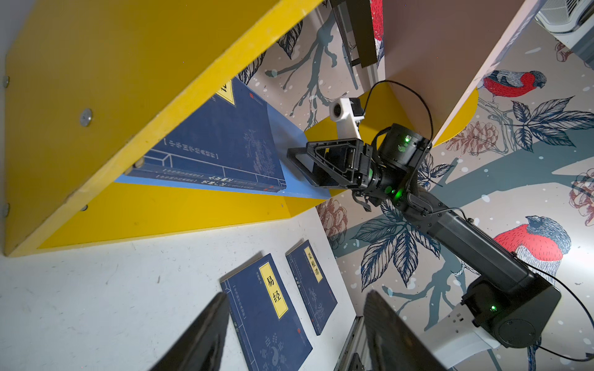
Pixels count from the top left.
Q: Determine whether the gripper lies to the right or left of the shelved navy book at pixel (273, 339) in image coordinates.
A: Right.
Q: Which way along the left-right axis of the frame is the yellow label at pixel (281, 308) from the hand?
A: Left.
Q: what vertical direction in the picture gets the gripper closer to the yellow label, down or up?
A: Down.
